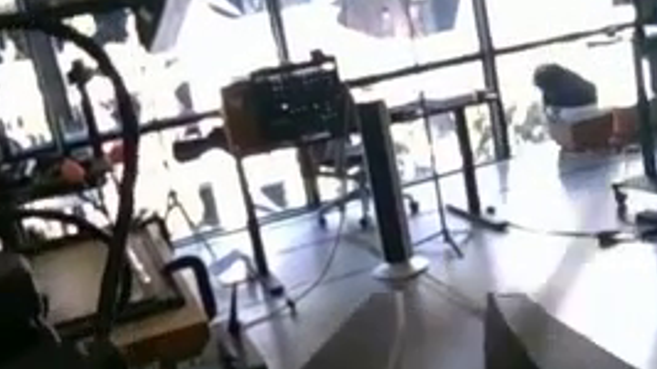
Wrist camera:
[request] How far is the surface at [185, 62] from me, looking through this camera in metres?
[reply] Depth: 4.66 meters.
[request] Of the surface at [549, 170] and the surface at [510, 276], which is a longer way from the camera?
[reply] That's the surface at [549, 170].
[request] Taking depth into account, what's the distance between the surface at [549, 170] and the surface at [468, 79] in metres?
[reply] About 0.76 meters.
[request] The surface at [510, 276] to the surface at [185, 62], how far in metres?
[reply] Around 2.21 meters, point to point.
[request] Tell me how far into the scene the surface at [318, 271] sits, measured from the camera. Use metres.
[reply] Depth: 4.21 meters.
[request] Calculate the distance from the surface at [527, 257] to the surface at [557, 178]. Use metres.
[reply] It's about 1.09 meters.
